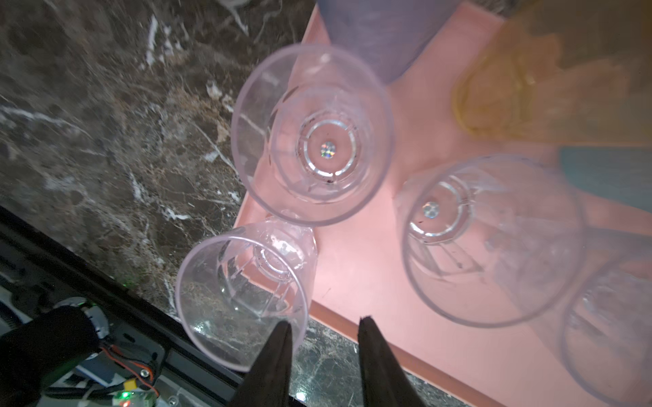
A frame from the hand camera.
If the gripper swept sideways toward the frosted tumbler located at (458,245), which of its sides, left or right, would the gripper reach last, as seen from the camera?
right
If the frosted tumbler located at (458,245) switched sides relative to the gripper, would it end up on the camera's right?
no
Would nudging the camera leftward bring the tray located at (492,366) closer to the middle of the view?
no
